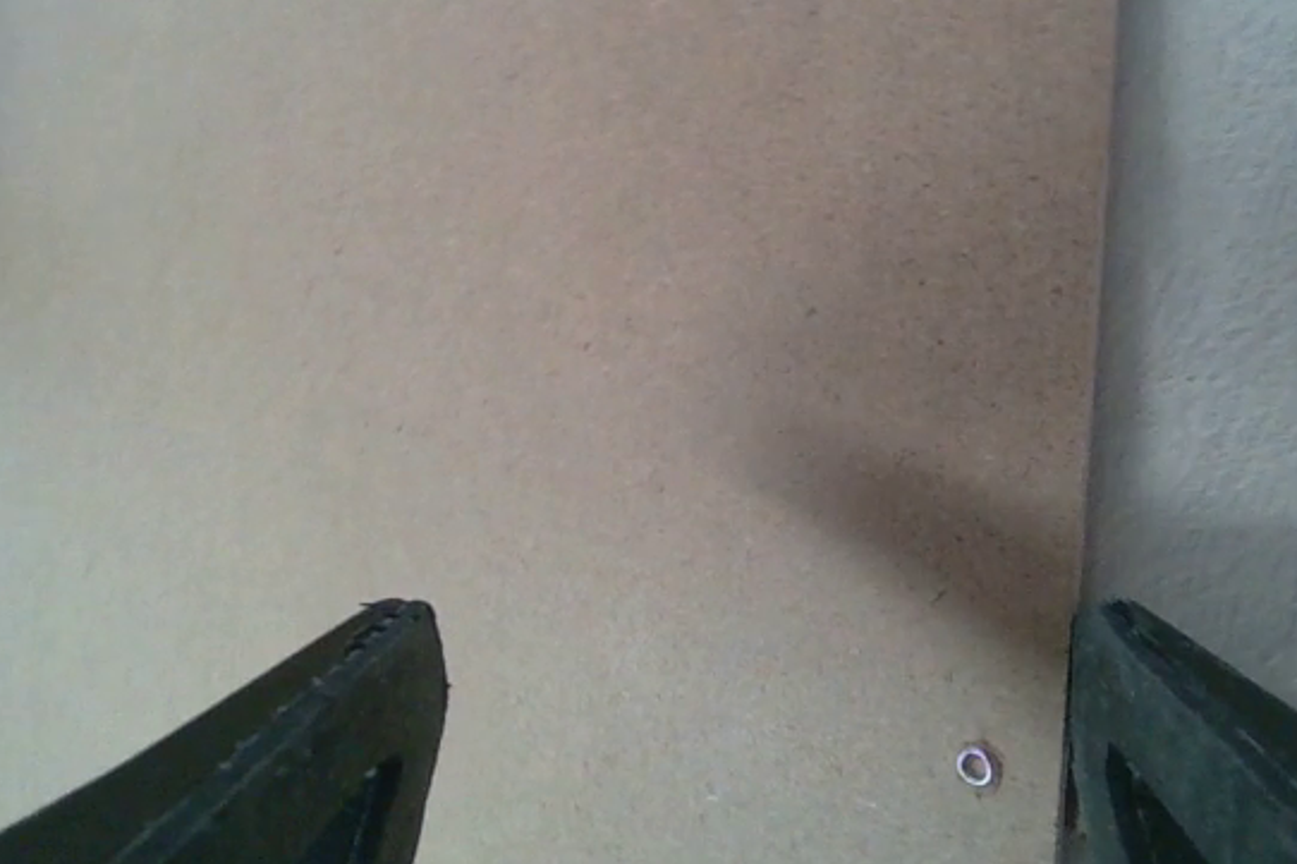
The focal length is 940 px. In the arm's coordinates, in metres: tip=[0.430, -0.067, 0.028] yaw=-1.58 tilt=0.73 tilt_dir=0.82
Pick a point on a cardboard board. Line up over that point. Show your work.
Cardboard board: at (542, 192)
Where the gripper would land: (846, 612)
Gap right in the image ≈ -0.052 m
Gap up in the image ≈ 0.055 m
Image right, in the arm's axes = (cos(yaw), sin(yaw)) = (cos(-1.58), sin(-1.58)) = (-0.009, -1.000)
Image up, in the arm's axes = (-sin(yaw), cos(yaw)) = (1.000, -0.009)
Move = gap right · image right + gap up · image up = -0.052 · (-0.009, -1.000) + 0.055 · (1.000, -0.009) = (0.055, 0.052) m
New position = tip + move = (0.430, -0.067) + (0.055, 0.052) = (0.485, -0.015) m
Distance to move = √(0.055² + 0.052²) = 0.076 m
Lined up before moving (within 0.02 m)? 0.076 ≥ 0.02, so no
